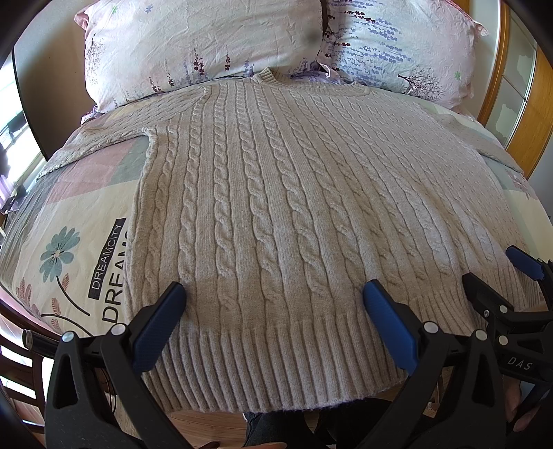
How far from the spot at pixel (182,103) is the spot at pixel (322,283)? Report lengths in inches. Reply in plain English.
=> Straight line: 12.6 inches.
Need depth of the spot at pixel (161,115) from the camera. Report lengths in inches. Reply in plain English.
=> Depth: 9.7 inches.
Camera distance of the spot at pixel (206,350)? Report lengths in inches. Reply in plain English.
=> Approximately 3.4 inches.
How far would I have to move to get from the spot at pixel (369,233) to the spot at pixel (198,368) in a straight line? Report lengths in inches. Reply in plain English.
=> My estimate is 4.9 inches.
distance the spot at pixel (206,350) and the spot at pixel (161,115)
Report lengths in inches. Reply in plain English.
=> Straight line: 12.0 inches.
